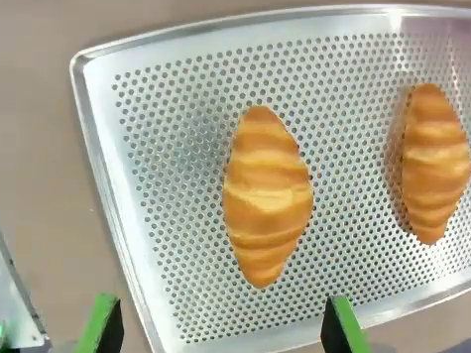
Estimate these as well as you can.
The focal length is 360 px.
### Where the perforated tray near 164,95 is the reference, is the croissant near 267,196 right or left of it in the photo?
right

### As seen in the frame, should the perforated tray near 164,95 be carried up or down to reach the croissant?
down

### Is the width of the croissant under 15 centimetres?
yes

